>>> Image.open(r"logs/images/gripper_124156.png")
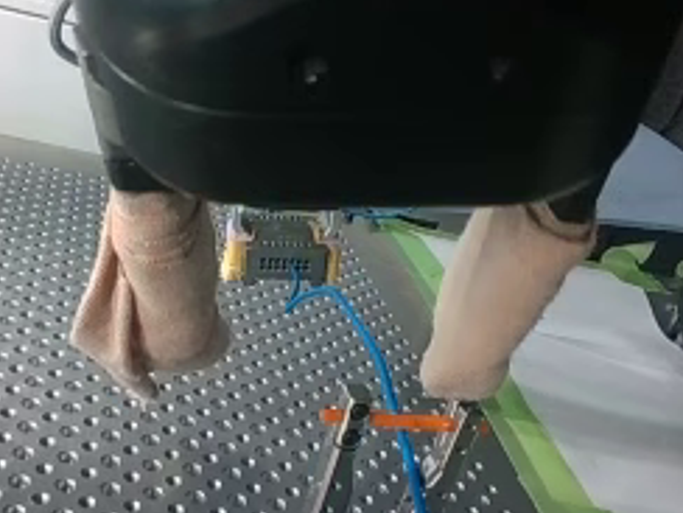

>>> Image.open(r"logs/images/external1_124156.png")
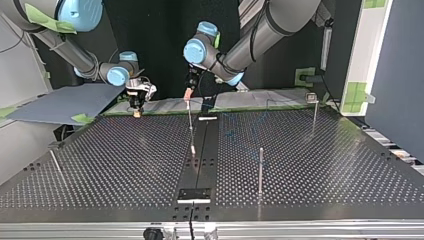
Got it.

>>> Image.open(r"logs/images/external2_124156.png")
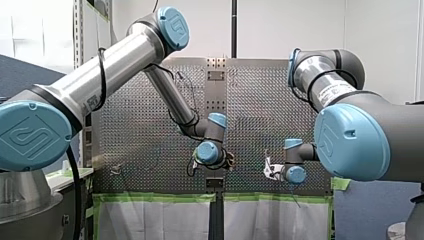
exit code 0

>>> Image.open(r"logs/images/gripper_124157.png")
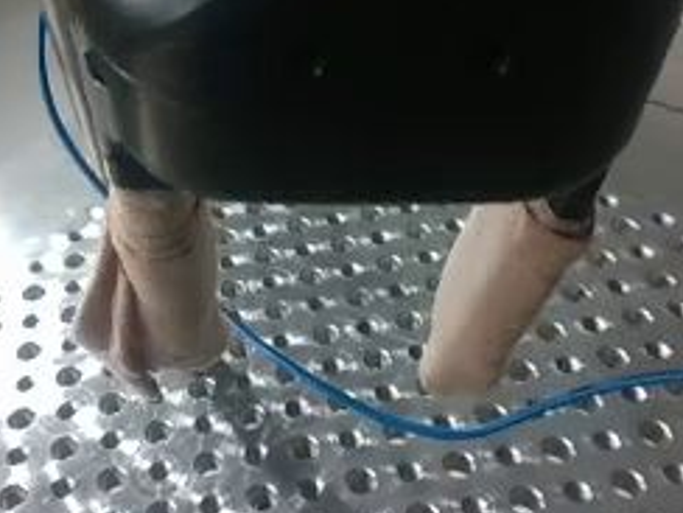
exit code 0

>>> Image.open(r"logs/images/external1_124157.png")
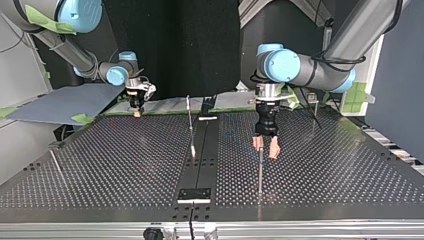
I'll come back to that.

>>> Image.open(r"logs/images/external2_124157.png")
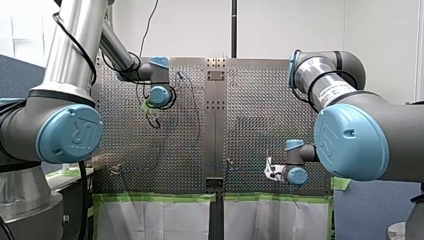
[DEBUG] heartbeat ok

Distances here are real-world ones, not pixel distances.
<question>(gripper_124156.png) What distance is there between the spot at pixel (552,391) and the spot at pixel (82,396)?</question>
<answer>roughly 351 mm</answer>
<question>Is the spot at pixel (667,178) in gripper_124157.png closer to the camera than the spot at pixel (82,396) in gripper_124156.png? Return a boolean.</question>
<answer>true</answer>
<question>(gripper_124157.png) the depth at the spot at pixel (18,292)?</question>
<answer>roughly 302 mm</answer>
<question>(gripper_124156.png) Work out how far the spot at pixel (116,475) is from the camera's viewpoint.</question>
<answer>roughly 396 mm</answer>
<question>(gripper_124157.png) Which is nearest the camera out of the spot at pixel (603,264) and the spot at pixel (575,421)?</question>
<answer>the spot at pixel (575,421)</answer>
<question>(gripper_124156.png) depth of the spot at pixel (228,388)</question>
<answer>roughly 502 mm</answer>
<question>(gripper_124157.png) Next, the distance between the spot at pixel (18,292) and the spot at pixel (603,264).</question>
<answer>roughly 208 mm</answer>
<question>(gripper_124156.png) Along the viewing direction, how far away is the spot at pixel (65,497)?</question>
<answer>roughly 371 mm</answer>
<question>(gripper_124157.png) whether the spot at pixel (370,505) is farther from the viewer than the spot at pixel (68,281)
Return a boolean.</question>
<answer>false</answer>
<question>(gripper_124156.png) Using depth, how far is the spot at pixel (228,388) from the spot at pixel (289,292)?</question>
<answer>roughly 153 mm</answer>
